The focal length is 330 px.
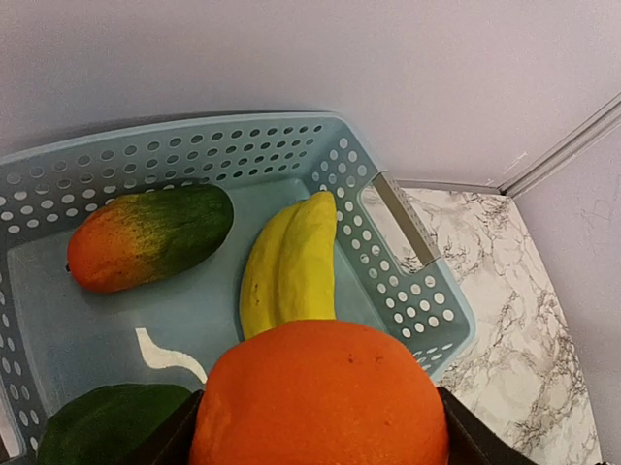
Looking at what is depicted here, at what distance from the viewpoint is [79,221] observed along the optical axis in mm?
190

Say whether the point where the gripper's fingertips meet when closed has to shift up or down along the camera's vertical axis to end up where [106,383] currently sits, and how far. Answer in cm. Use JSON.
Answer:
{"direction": "down", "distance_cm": 3.8}

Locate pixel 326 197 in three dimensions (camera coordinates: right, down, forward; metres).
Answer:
(0.007, -0.031, 0.240)

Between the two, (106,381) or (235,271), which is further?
(235,271)

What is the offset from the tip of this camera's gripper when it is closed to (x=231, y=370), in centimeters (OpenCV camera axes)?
(-2.1, -2.2, -2.2)

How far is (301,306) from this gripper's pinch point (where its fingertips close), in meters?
0.093

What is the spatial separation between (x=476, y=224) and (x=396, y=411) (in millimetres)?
460

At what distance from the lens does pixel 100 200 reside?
0.616ft

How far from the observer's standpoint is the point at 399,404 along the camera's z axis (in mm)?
63

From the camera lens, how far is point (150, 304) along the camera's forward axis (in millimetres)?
201

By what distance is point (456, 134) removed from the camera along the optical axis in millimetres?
363

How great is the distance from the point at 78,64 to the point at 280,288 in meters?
0.191

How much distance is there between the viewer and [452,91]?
0.941 feet

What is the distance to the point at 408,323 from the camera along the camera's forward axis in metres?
0.260

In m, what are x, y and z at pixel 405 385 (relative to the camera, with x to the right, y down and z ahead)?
(0.020, 0.033, 0.067)

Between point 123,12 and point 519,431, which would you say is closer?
point 123,12

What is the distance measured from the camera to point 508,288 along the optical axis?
1.388 ft

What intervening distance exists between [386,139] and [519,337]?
1.069 ft

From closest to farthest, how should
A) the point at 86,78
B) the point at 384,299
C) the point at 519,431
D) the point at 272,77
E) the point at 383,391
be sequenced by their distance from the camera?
the point at 383,391 < the point at 86,78 < the point at 272,77 < the point at 384,299 < the point at 519,431

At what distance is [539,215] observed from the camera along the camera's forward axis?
567 millimetres

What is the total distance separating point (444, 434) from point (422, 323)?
0.194 metres

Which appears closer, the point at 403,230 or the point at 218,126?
the point at 218,126

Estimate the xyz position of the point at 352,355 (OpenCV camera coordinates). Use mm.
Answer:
(8, 26, 71)

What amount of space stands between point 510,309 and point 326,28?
0.421m

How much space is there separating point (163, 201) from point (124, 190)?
3.8 centimetres

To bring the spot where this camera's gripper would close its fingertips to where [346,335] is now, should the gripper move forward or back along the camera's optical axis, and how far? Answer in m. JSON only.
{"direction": "back", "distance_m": 0.017}

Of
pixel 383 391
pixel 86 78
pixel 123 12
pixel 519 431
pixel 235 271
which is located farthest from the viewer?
pixel 519 431
